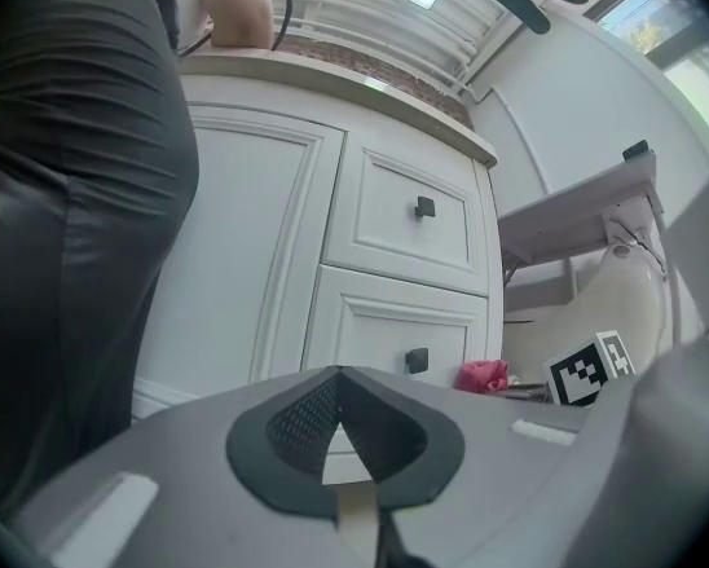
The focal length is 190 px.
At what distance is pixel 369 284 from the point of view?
0.234m

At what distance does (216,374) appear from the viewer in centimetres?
16.6

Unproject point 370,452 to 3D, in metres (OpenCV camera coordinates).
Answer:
(0.009, 0.086, 0.083)

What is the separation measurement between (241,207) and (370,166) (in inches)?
7.59

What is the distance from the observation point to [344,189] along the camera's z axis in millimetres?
243

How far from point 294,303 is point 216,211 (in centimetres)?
14.3

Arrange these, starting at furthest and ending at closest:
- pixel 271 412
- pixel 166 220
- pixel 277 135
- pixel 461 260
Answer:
pixel 461 260
pixel 277 135
pixel 166 220
pixel 271 412

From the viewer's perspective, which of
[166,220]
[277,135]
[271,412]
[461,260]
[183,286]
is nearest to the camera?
[271,412]

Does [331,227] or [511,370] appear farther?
[511,370]

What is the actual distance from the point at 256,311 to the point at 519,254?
3.347 feet

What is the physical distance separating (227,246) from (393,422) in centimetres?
21.9

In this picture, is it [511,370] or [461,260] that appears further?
[511,370]

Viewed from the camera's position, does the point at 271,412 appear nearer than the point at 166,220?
Yes

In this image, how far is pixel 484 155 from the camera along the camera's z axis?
0.360 metres

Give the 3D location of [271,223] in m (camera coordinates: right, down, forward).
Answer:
(-0.096, -0.071, 0.208)

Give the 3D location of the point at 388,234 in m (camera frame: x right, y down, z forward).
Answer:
(0.047, -0.066, 0.257)

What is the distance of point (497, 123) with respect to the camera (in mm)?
1224

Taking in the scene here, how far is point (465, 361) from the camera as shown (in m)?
0.276

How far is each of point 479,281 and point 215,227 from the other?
0.396 metres

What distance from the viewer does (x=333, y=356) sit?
20.7 cm

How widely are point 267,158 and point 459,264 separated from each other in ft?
1.071

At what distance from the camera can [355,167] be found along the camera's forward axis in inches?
10.03

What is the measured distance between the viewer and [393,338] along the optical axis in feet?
0.778
